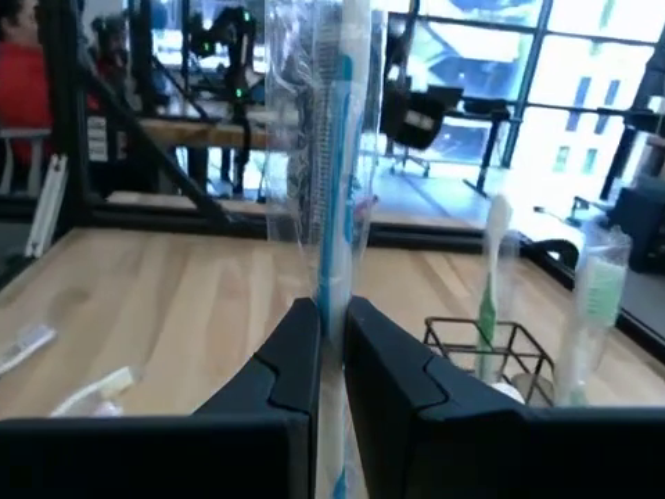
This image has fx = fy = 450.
[INFO] lens-to-point 632,35 distance: 4.47 m
[INFO] farther one between point 511,103 and point 3,162: Point 511,103
[INFO] point 563,119 depth estimate: 4.73 m
[INFO] point 470,58 camera distance: 4.60 m
[INFO] lens-to-point 108,359 distance: 0.39 m
[INFO] sensor-to-point 626,56 distance: 4.52 m
